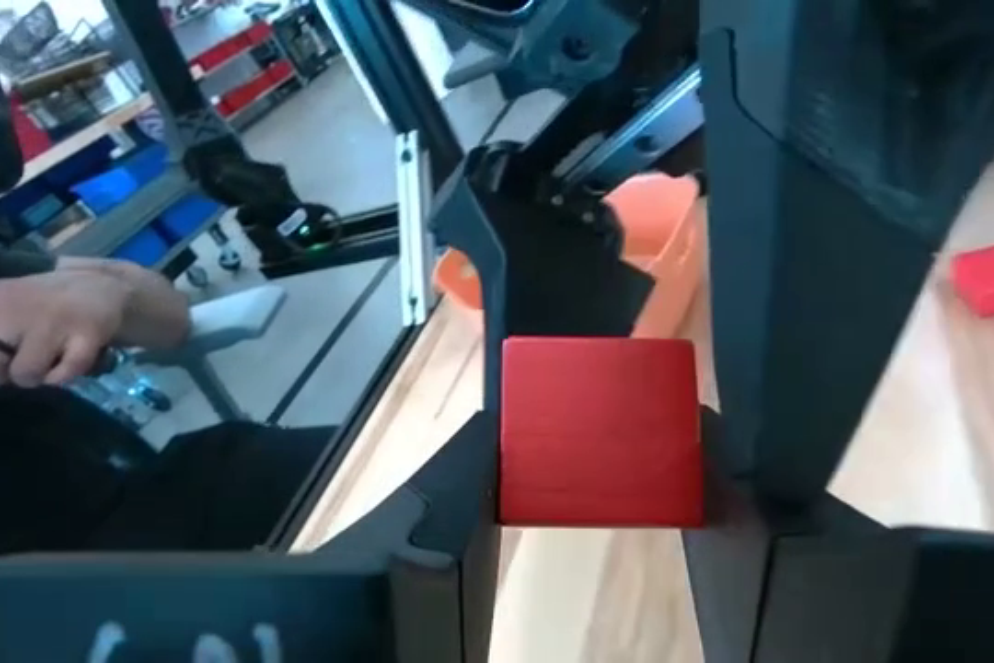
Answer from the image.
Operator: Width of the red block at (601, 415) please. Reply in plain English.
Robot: A gripper closing on the red block at (601, 415) needs an opening of about 2.9 cm.
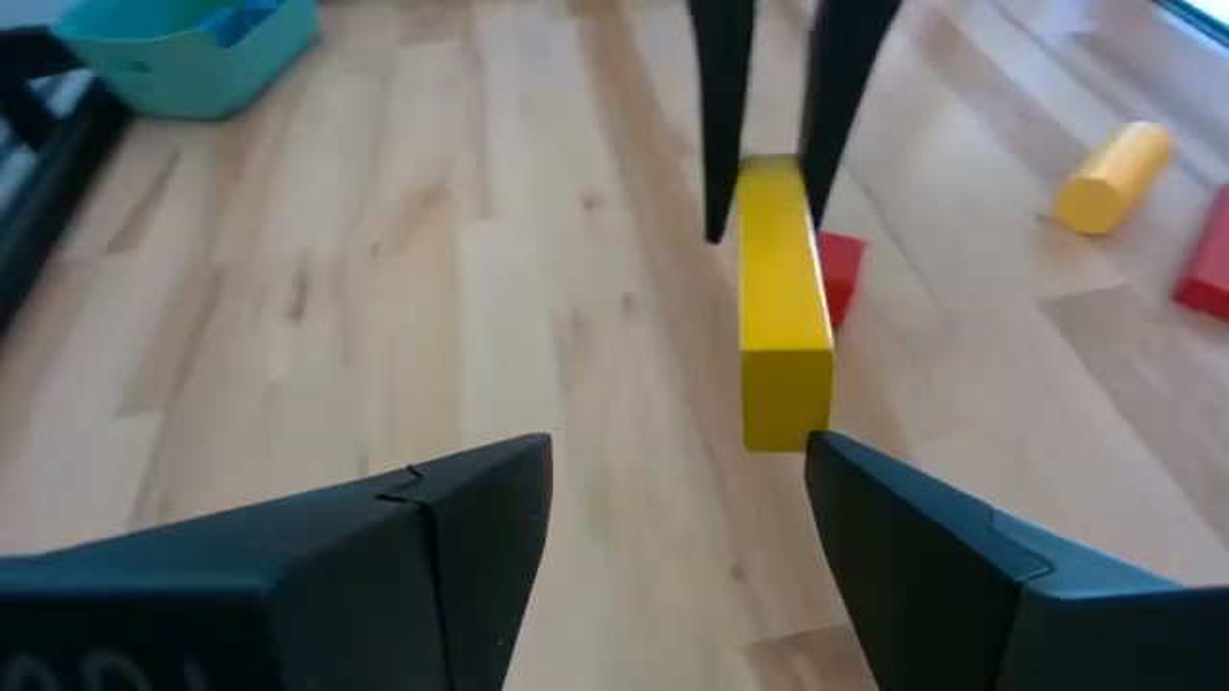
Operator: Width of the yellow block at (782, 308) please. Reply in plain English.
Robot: A gripper closing on the yellow block at (782, 308) needs an opening of about 1.5 cm.
